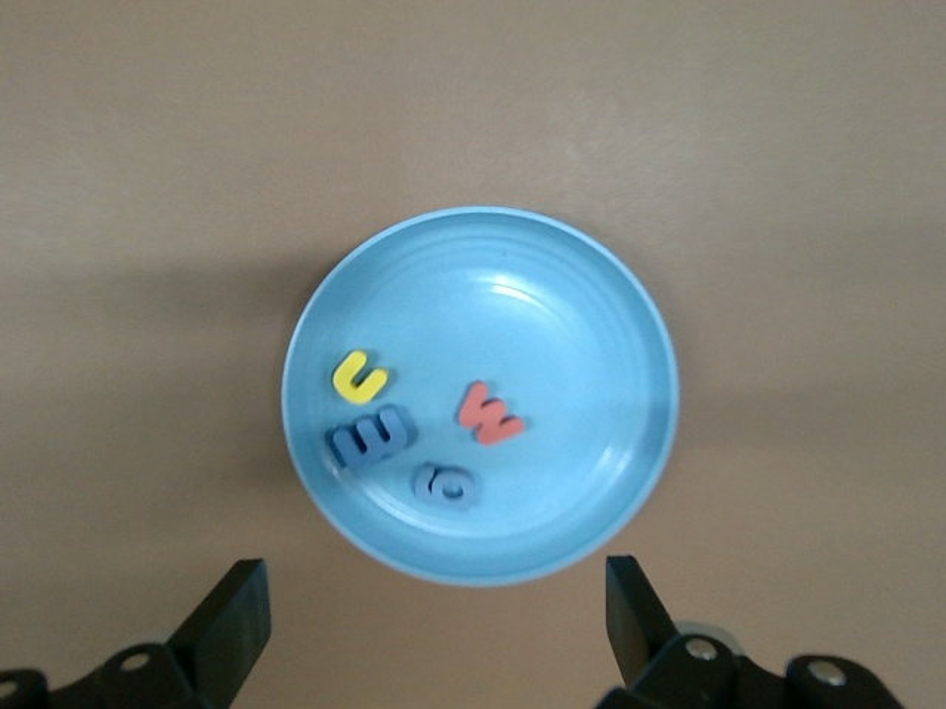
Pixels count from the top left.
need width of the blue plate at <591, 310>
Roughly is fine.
20 cm.
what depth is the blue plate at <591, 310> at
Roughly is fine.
29 cm.
